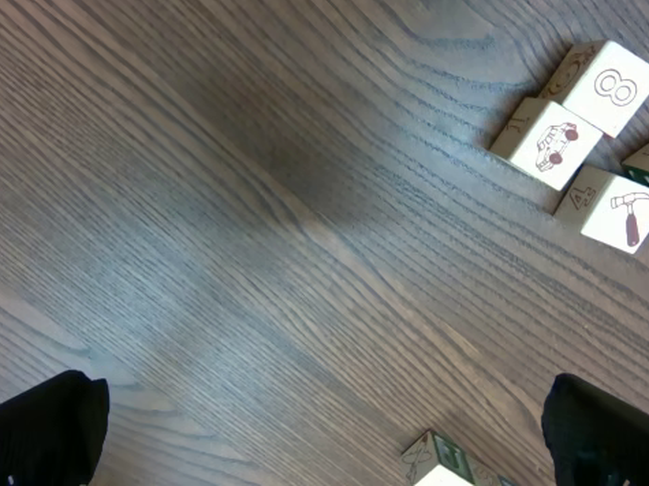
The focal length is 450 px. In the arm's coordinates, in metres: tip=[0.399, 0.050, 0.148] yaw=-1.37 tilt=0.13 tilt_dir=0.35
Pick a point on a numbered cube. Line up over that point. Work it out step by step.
Numbered cube: at (604, 81)
Where the gripper would land: (314, 211)
Error right in the picture ≈ 0.122 m
Error up in the picture ≈ 0.068 m
Picture right, in the arm's axes = (cos(yaw), sin(yaw)) = (cos(-1.37), sin(-1.37)) = (0.199, -0.980)
Picture up, in the arm's axes = (-sin(yaw), cos(yaw)) = (0.980, 0.199)
Move = error right · picture right + error up · picture up = 0.122 · (0.199, -0.980) + 0.068 · (0.980, 0.199) = (0.091, -0.106) m
Goal = tip + move = (0.399, 0.050) + (0.091, -0.106) = (0.490, -0.056) m
Length of the move = √(0.091² + (-0.106)²) = 0.140 m
Already lined up (within 0.02 m)? 0.140 ≥ 0.02, so no
